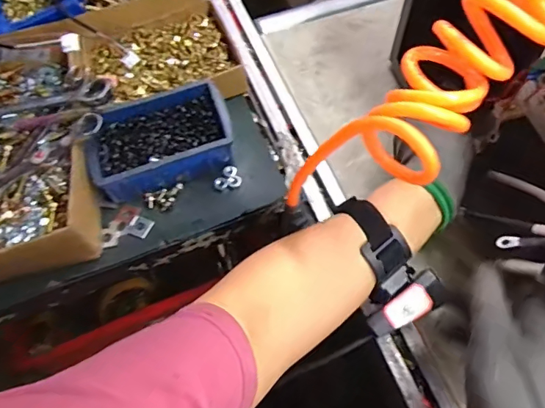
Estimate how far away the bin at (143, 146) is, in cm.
49.8
